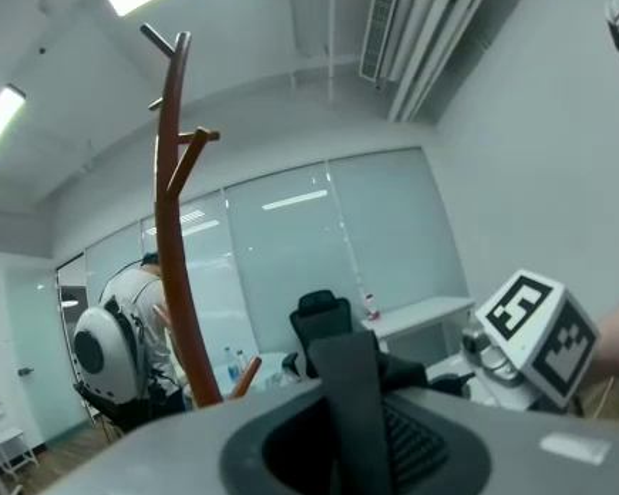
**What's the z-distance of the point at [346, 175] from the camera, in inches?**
Approximately 87.6 in.

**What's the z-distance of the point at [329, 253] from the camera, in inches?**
Approximately 81.7 in.

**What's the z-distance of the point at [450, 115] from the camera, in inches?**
Approximately 77.5 in.

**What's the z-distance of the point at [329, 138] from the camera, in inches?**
Approximately 91.2 in.

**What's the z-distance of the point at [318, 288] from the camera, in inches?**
Approximately 79.5 in.

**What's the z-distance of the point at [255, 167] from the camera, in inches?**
Approximately 90.3 in.

